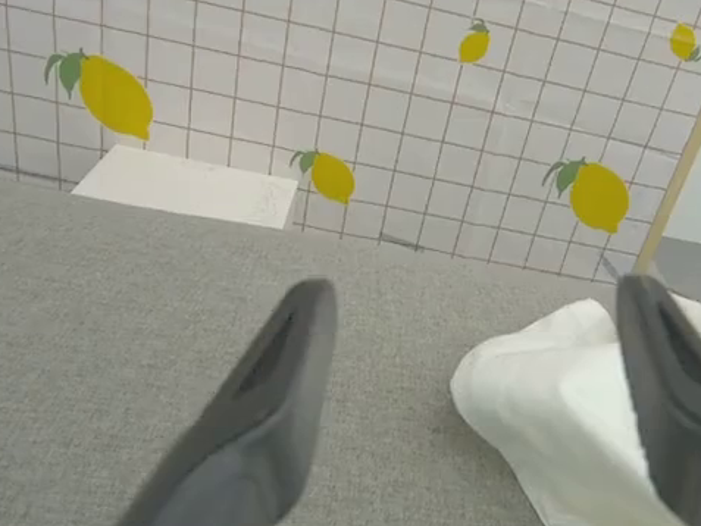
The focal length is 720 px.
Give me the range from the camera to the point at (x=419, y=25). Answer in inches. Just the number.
32
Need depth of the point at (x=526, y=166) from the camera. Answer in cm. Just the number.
89
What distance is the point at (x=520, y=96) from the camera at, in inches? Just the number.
33
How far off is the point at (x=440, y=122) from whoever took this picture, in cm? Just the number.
87
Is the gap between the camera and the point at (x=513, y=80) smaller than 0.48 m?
No
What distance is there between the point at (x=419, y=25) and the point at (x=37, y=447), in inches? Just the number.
27
